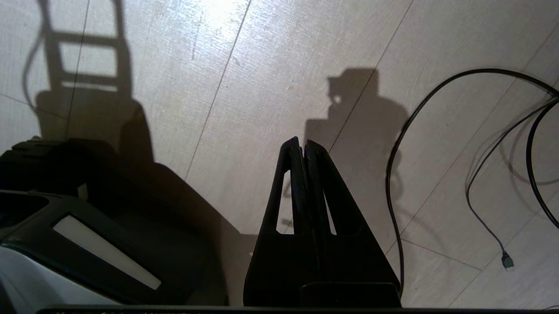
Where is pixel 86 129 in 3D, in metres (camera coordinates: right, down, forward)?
(-0.311, -0.045, 0.447)

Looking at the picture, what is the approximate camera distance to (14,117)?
437mm

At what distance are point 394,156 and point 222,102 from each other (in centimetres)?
28.9

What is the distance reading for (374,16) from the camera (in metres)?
0.383

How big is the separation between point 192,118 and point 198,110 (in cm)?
1.7

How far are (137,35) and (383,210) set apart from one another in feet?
1.586

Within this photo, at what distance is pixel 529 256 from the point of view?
0.553 m

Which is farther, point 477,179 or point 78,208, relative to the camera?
point 477,179

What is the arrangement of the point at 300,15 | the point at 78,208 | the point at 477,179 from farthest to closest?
the point at 477,179
the point at 300,15
the point at 78,208

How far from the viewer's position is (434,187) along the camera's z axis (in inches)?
19.33

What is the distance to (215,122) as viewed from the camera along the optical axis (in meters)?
0.444

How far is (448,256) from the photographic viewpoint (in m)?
0.553

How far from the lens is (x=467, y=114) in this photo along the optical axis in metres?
0.440

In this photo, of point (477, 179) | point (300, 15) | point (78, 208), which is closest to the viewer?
point (78, 208)

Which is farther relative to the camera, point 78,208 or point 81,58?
point 81,58

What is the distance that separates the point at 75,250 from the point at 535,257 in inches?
29.95

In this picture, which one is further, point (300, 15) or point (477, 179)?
point (477, 179)

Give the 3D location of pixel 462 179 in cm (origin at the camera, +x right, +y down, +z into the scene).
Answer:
(31.4, 3.9, 48.6)

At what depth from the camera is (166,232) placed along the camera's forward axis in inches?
17.66

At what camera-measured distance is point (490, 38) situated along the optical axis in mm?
395

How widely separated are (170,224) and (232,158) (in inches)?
6.25

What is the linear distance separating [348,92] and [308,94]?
60 millimetres

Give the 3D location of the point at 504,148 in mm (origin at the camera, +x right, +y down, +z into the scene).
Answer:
(371, -15, 464)
